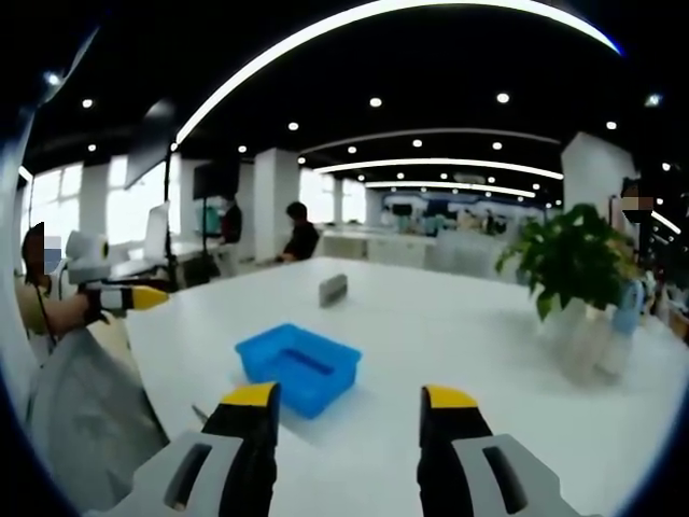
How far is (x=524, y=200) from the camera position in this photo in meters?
3.797

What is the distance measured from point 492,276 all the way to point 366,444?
1.511m

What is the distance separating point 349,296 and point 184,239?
13.382 ft

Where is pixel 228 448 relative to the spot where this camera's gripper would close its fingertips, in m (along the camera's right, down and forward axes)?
(-0.041, -0.008, -0.077)

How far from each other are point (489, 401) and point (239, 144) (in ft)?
15.196

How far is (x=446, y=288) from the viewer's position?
0.823 meters

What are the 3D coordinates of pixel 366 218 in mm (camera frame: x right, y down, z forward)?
(483, -1478, 5727)

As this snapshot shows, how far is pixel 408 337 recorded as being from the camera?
46.9cm

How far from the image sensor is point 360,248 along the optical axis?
3.974 meters

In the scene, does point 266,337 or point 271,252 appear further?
point 271,252

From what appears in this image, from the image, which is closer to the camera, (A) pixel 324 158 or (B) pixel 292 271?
(B) pixel 292 271

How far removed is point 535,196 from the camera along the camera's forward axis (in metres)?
3.605

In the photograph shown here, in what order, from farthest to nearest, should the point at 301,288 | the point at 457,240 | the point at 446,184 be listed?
1. the point at 446,184
2. the point at 457,240
3. the point at 301,288

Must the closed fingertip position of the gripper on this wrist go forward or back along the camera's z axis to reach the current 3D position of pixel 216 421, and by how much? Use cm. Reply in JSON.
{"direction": "back", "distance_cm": 6.4}

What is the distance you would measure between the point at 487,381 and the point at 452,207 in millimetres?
5158

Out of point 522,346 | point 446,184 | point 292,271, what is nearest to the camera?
point 522,346

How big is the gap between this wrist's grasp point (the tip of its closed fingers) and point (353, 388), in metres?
0.222

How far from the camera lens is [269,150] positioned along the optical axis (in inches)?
138.31

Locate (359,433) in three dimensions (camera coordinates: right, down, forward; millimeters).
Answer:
(14, 193, 231)

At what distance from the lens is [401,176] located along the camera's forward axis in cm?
514.3

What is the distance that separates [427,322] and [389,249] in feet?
7.640

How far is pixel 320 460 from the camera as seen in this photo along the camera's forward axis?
0.189 meters

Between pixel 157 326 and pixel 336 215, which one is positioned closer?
pixel 157 326

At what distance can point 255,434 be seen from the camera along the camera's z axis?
6.1cm

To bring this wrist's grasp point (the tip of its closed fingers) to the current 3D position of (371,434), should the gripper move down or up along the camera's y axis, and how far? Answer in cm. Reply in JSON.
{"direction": "down", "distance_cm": 13.2}

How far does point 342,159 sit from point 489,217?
3.620m

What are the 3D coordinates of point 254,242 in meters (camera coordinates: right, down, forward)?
(-1.976, -0.694, 4.528)
